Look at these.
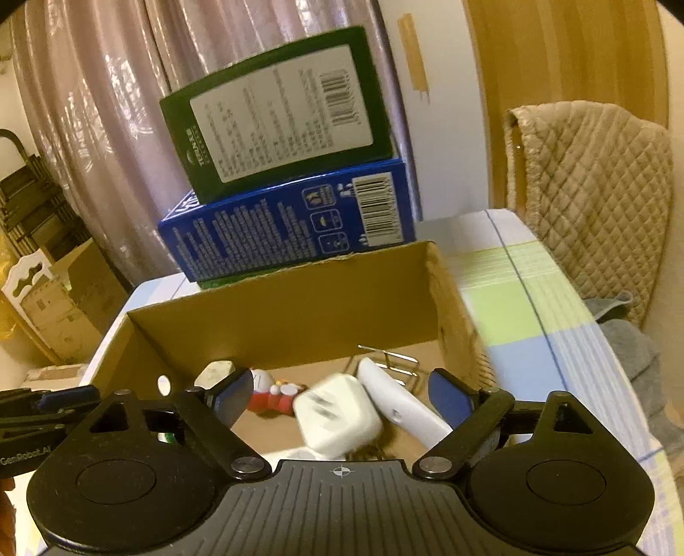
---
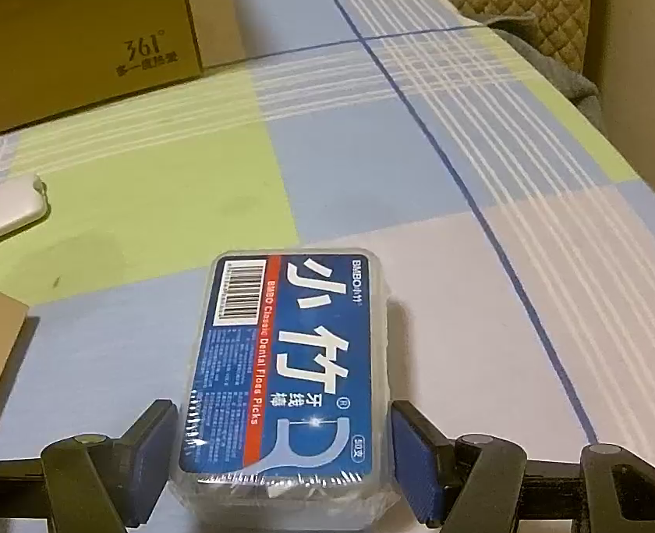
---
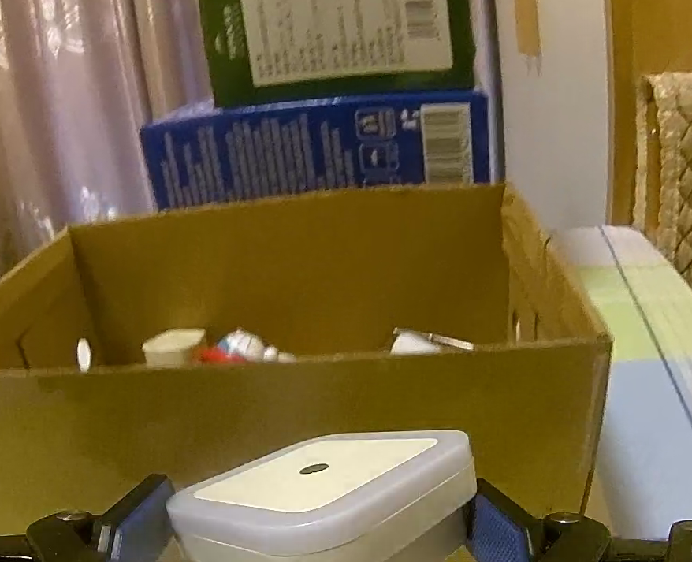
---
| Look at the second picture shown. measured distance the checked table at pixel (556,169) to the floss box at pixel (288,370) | 18.1 centimeters |
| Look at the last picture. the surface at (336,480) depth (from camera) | 10.9 centimeters |
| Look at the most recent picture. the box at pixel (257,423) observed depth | 22.0 centimeters |
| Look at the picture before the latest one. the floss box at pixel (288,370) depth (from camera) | 13.6 centimeters |
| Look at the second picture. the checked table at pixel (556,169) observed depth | 25.6 centimeters |
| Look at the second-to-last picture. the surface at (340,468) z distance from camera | 11.8 centimeters |
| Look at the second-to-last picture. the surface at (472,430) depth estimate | 17.3 centimeters |
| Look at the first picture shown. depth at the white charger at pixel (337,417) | 24.3 centimeters |
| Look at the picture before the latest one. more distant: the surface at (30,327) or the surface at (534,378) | the surface at (30,327) |
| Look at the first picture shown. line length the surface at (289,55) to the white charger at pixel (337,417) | 29.8 centimeters |
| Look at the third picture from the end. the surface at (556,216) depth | 43.1 centimeters |
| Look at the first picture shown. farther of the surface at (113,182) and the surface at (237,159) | the surface at (113,182) |
